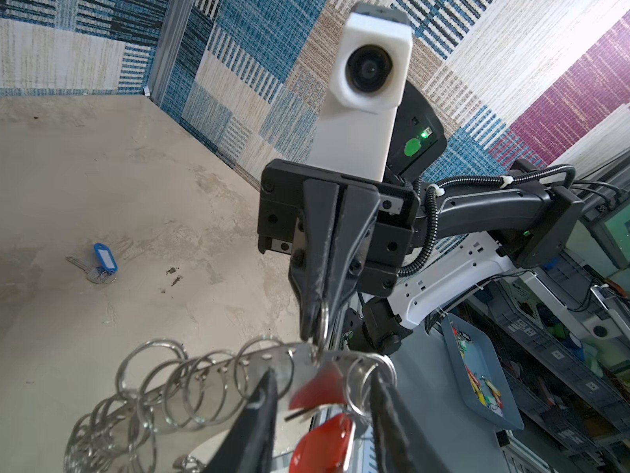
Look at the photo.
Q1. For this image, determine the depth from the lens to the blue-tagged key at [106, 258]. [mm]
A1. approx. 376 millimeters

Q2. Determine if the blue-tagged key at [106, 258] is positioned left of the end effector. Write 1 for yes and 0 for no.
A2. 1

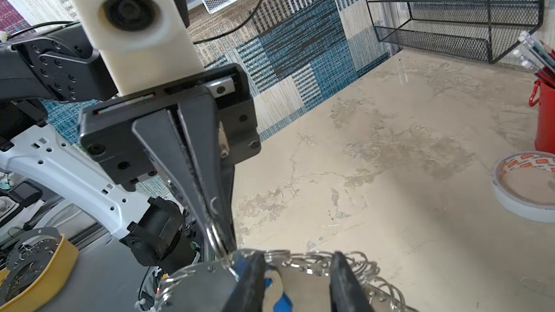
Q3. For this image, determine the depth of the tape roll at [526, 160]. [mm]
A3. approx. 348 millimeters

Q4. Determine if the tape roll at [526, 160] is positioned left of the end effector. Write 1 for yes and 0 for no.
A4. 0

